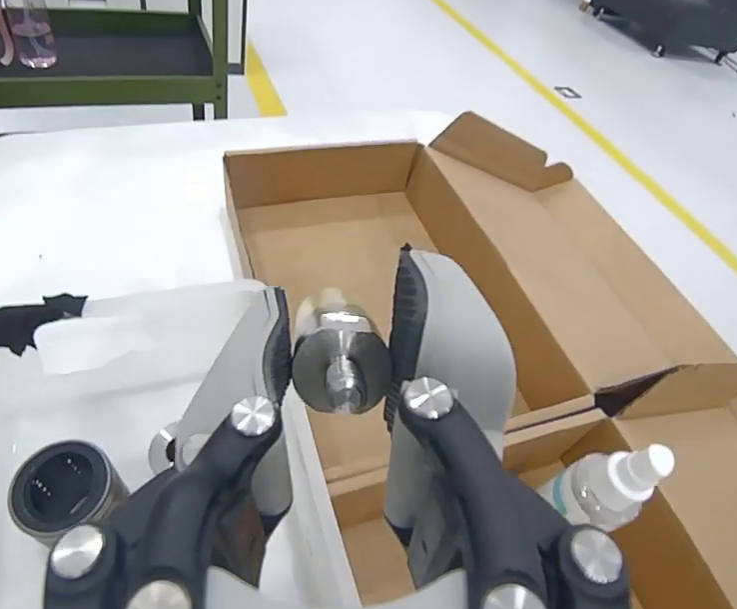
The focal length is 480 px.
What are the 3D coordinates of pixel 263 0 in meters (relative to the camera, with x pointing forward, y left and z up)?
(2.425, 0.571, 1.592)

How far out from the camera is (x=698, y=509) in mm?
313

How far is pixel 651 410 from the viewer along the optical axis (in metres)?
0.35

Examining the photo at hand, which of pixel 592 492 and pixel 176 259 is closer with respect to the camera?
pixel 592 492

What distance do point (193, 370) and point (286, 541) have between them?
0.466 ft

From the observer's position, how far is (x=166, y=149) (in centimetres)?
54.1

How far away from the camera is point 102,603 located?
6.4cm

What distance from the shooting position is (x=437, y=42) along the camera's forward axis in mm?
2525

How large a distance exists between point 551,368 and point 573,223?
0.961 feet

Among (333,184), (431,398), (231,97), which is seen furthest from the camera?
(231,97)

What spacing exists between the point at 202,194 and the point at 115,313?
250 millimetres

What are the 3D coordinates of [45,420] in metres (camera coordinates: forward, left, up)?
(0.333, 0.235, -0.084)

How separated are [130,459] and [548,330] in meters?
0.32

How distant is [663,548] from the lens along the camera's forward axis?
0.31 m

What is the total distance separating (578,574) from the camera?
0.225ft

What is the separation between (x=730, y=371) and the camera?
1.276ft

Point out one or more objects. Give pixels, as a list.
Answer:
- silver metal cylinder (337, 372)

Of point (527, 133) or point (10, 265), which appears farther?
point (527, 133)
